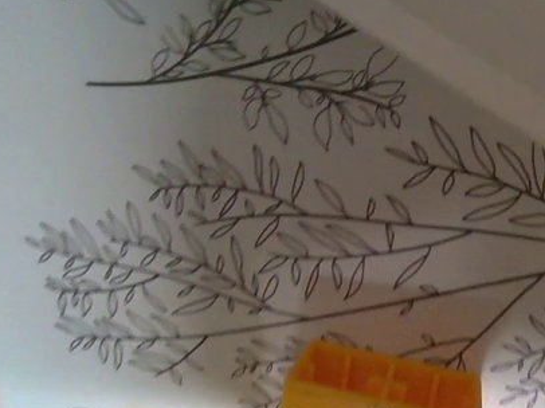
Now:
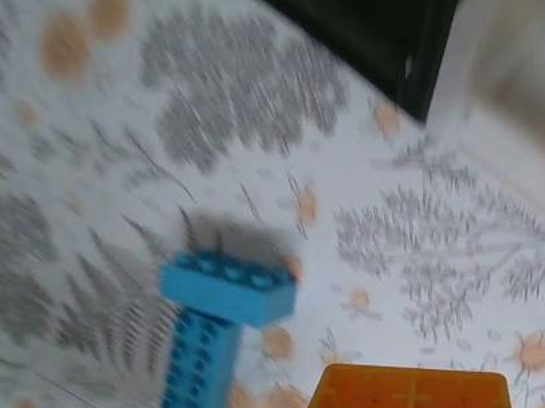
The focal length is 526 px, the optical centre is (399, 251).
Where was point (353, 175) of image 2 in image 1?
[48, 123]
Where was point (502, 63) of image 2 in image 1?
out of view
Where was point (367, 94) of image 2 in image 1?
out of view
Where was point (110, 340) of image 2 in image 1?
out of view
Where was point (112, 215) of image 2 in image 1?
out of view
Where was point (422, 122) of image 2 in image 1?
out of view
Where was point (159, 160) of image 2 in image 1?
out of view
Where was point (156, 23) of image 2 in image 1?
out of view
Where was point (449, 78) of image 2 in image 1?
out of view
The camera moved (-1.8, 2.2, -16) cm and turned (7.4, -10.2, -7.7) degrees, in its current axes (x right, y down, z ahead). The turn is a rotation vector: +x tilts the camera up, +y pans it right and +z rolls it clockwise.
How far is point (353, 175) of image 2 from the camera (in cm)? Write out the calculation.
Same point in image 1: (48, 123)
Lens distortion: too large to triangulate
Depth by eye ≈ 26.2 cm
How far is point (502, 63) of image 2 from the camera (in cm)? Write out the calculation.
Same point in image 1: out of view, so can't triangulate
Depth by eye ≈ 20.0 cm
